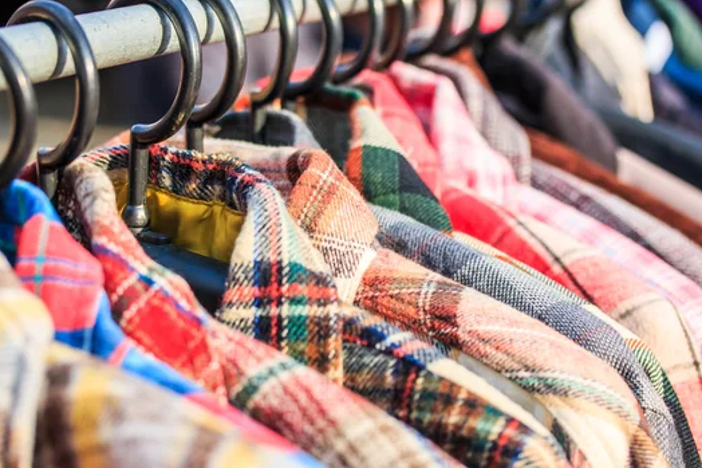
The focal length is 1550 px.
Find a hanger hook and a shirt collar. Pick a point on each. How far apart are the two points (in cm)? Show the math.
Hanger hook: at (178, 105), depth: about 68.6 cm
Shirt collar: at (257, 256), depth: about 64.1 cm
Offset across the image: about 7.5 cm
Depth offset = 68.6 - 64.1 = 4.5 cm
Total distance = sqrt(offset across the image^2 + depth offset^2) = sqrt(7.5^2 + 4.5^2) = 8.7 cm
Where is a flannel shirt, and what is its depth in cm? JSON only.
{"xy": [89, 299], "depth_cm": 60.0}
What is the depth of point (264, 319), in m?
0.640
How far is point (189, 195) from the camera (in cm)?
71.5
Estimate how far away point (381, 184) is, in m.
0.774
